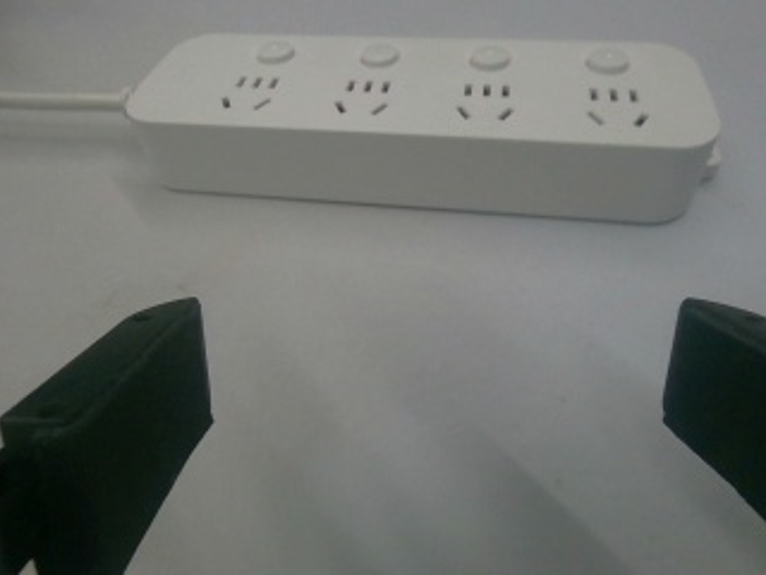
### Determine the length of the power strip near [535, 128].
192 mm.

